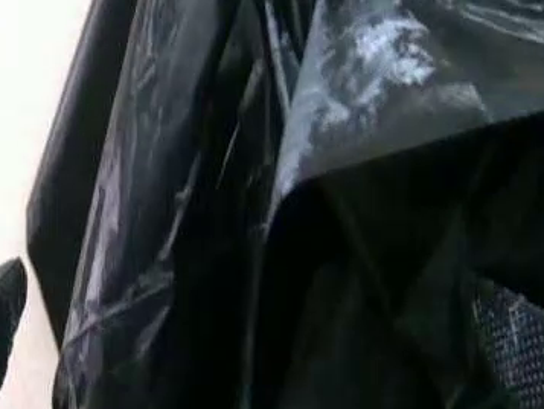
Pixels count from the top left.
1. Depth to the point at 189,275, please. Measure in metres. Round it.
0.16m
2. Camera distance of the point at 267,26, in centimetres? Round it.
16cm
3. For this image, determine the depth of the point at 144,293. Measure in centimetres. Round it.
15cm
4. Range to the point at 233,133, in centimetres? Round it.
16cm
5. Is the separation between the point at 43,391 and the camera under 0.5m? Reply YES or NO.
YES
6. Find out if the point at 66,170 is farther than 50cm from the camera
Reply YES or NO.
NO
